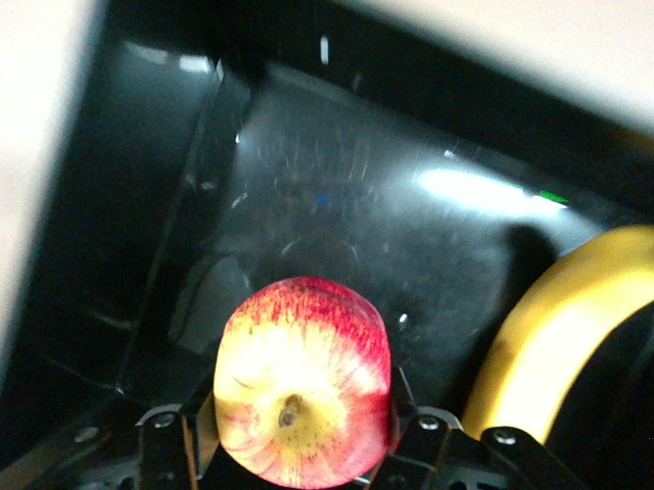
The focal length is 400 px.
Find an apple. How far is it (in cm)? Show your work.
Pixel: (302, 377)
Endpoints: (215, 382), (389, 382)
Size in pixels = 389 - 215 = 174 px
Real size ≈ 5.9 cm
Depth = focal length * real size / size in pixels = 400 * 5.9 / 174 = 13.6 cm
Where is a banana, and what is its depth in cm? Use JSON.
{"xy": [594, 288], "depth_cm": 18.4}
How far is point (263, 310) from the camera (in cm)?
13.6
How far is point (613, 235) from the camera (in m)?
0.19
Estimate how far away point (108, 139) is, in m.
0.15
